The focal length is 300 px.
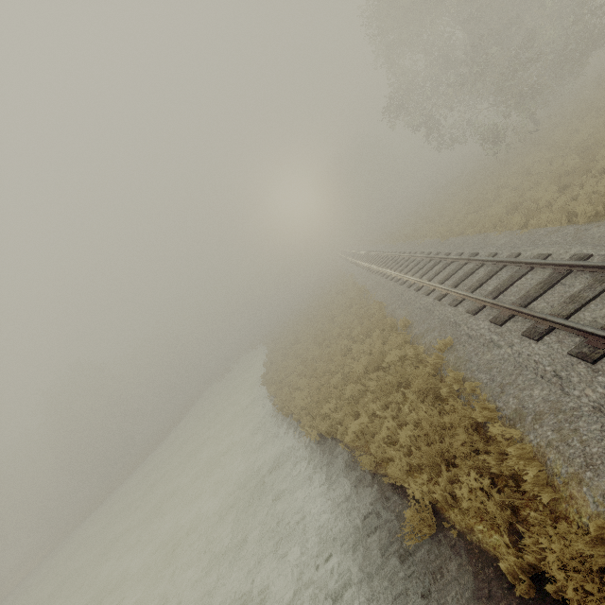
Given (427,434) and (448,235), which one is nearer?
(427,434)

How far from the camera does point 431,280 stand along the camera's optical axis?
13094 mm

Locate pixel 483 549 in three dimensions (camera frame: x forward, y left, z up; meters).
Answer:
(4.53, -2.71, -3.70)

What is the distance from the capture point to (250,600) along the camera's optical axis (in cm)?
749

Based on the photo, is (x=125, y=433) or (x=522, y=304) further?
(x=125, y=433)

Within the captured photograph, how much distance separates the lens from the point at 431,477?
6148mm

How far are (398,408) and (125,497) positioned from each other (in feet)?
114

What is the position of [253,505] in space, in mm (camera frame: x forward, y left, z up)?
(10930, 1759, -7326)

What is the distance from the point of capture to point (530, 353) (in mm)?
5934

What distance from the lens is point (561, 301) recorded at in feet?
21.0

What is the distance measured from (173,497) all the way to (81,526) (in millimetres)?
26403

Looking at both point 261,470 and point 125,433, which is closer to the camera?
point 261,470

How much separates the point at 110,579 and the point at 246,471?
10.9 meters

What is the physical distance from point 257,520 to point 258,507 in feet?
1.94

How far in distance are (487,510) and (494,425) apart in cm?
131

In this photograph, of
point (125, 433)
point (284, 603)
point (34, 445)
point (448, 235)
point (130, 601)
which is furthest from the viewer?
point (34, 445)

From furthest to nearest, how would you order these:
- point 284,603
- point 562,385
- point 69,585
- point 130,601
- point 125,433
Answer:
point 125,433, point 69,585, point 130,601, point 284,603, point 562,385

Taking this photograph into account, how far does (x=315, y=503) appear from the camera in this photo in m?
8.38

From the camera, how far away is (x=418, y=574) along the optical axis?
4992 mm

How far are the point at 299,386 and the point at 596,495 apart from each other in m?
12.7

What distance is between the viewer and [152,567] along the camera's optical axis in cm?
1341
